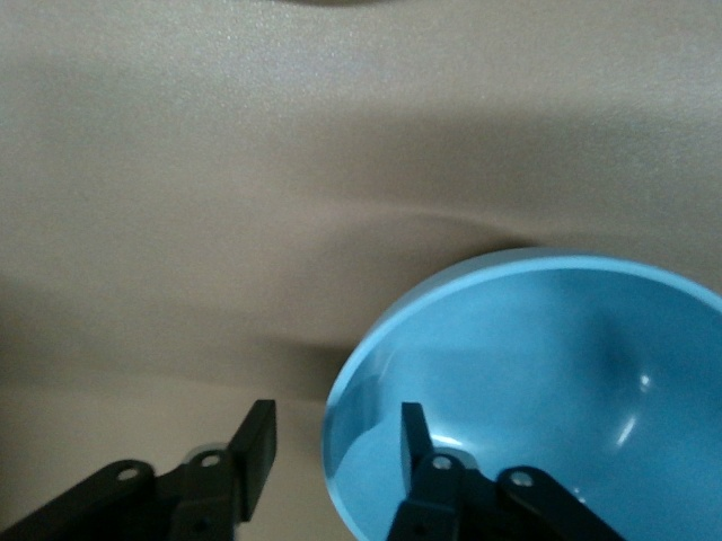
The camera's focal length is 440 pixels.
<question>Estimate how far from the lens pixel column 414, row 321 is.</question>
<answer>17.0cm</answer>
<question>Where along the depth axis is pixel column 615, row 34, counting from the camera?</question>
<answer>13.7cm</answer>
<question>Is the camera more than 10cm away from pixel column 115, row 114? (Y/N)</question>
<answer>Y</answer>
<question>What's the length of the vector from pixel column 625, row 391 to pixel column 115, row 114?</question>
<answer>22.0cm</answer>
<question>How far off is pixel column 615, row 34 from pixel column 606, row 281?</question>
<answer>7.9cm</answer>
